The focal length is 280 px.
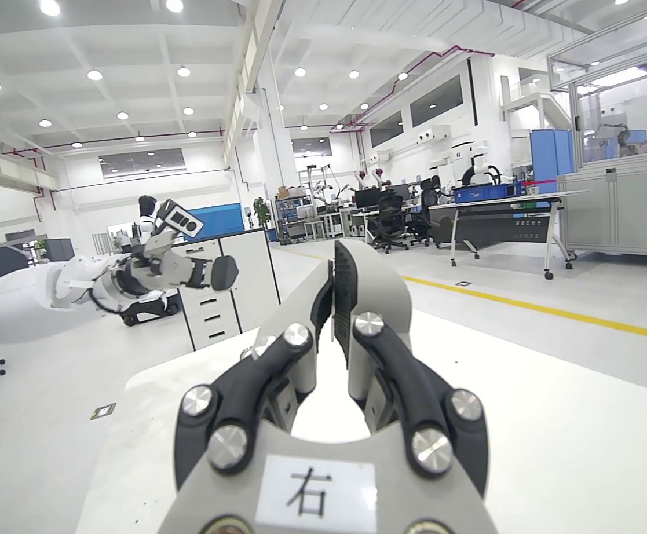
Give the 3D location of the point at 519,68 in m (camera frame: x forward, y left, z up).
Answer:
(4.951, -3.618, 3.649)

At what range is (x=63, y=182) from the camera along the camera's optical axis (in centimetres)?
525.3

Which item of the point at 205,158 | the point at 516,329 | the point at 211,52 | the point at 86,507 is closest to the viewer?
the point at 86,507

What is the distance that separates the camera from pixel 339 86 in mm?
5342

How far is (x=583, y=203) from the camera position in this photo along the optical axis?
2454 millimetres

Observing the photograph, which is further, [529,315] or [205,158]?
[205,158]

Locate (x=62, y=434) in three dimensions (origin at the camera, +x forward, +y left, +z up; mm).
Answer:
(1509, 1555, -1000)

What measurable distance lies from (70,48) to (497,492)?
4.95 metres

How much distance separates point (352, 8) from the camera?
10.639 ft

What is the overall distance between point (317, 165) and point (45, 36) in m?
4.63

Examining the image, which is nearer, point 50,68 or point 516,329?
point 516,329

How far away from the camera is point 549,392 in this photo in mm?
313

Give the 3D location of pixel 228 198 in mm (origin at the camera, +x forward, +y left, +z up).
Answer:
(6083, 2134, 1520)

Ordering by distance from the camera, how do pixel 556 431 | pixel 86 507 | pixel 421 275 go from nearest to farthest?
pixel 556 431 < pixel 86 507 < pixel 421 275

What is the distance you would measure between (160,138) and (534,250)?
265.88 inches

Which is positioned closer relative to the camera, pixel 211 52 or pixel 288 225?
pixel 211 52

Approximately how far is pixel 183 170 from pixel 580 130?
636.1 cm

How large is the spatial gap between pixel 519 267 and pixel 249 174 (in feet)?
17.34

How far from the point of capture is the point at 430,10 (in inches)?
135.58

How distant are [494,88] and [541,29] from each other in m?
1.04

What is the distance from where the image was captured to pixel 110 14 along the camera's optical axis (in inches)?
100.43

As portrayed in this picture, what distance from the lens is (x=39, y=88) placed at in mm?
3424

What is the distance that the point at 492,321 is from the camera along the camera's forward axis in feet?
5.91
